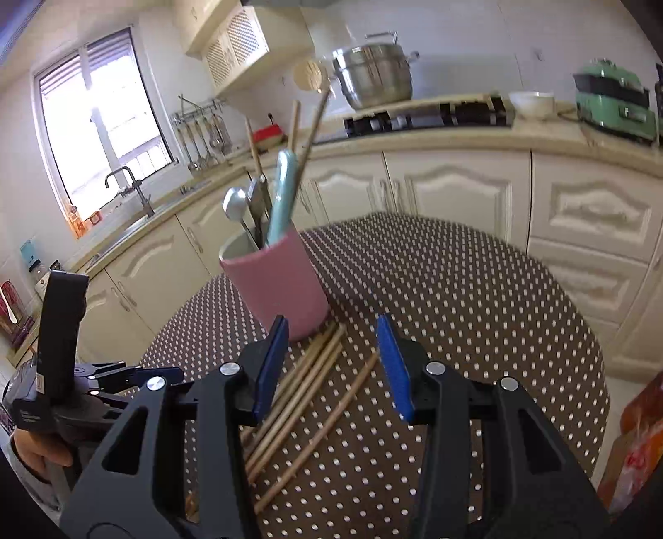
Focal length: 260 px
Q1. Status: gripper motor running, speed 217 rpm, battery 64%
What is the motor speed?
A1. The motor speed is 217 rpm.

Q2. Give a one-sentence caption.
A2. A gripper reaches over a polka-dot covered table in a kitchen with cream cabinets.

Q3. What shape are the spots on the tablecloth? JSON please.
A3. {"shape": "round"}

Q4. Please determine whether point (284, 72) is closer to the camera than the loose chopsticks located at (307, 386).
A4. no

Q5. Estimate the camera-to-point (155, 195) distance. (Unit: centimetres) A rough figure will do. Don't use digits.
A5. one hundred thirty-four centimetres

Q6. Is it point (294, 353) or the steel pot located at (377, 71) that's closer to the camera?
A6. point (294, 353)

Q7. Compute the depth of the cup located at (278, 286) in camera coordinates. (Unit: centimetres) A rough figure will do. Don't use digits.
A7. twenty-three centimetres

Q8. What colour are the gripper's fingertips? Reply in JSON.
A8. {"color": "blue"}

